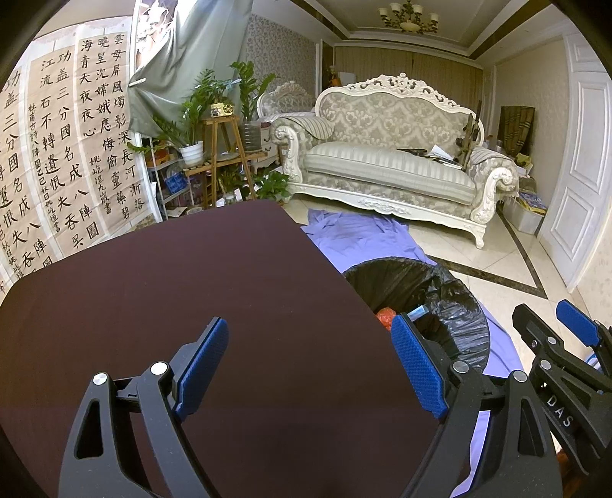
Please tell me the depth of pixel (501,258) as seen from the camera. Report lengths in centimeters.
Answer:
Approx. 131.6 centimeters.
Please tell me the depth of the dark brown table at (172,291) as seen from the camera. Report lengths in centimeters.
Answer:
Approx. 24.4 centimeters.
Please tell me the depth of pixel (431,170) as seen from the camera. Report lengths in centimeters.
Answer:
Approx. 130.6 centimeters.
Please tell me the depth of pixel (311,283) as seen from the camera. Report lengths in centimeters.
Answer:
Approx. 26.2 centimeters.
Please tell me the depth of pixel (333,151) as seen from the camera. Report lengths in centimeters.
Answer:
Approx. 152.3 centimeters.
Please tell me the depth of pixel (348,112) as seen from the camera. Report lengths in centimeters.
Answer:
Approx. 182.4 centimeters.
